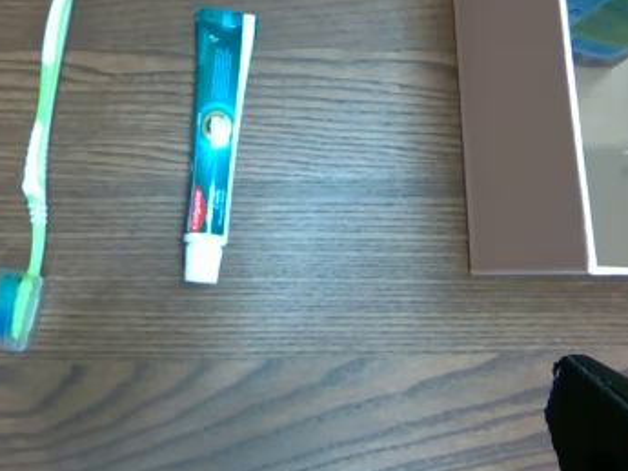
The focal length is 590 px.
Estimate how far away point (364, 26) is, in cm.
33.1
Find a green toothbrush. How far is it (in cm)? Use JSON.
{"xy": [17, 288], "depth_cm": 27.9}
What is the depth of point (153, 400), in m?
0.286
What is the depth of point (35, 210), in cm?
29.4
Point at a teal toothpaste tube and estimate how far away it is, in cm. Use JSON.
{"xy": [222, 26], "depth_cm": 31.7}
